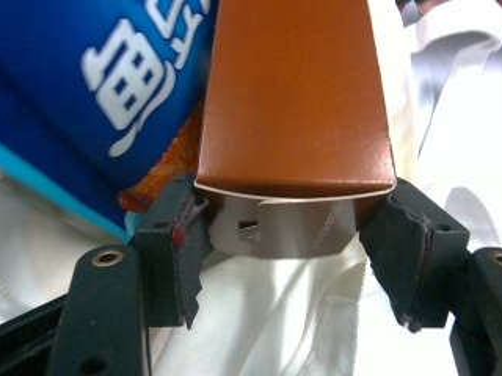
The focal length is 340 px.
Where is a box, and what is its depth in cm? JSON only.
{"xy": [297, 171], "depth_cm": 8.8}
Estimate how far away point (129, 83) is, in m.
0.117
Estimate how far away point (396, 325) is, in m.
0.216
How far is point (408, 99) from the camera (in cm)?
19.8
